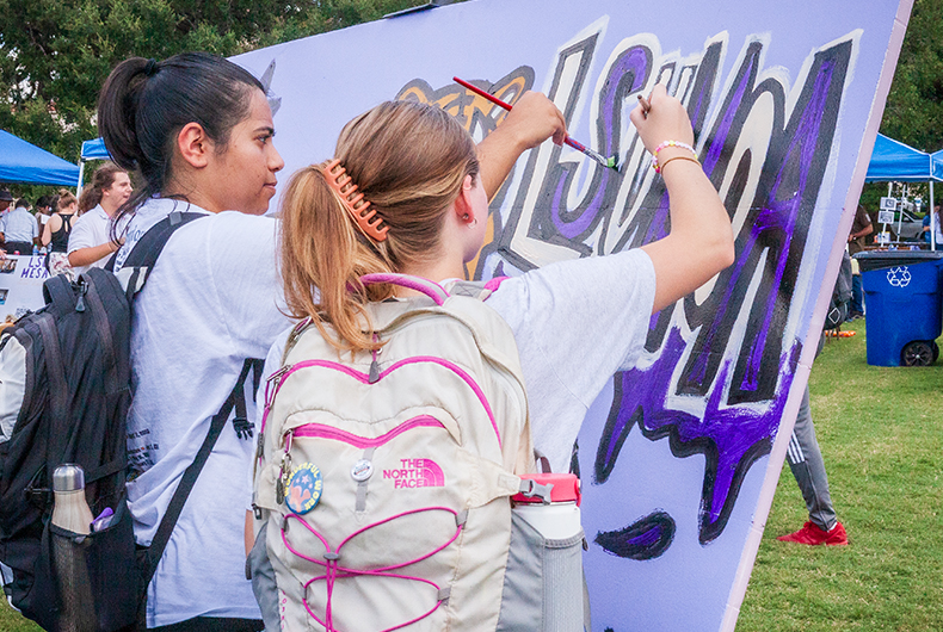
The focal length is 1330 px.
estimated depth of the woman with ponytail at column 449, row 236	1.99 m
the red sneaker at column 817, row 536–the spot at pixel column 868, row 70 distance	2.20 m
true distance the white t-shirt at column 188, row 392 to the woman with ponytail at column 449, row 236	0.51 m
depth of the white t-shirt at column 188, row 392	2.15 m
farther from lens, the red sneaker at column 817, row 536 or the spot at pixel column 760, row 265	the red sneaker at column 817, row 536
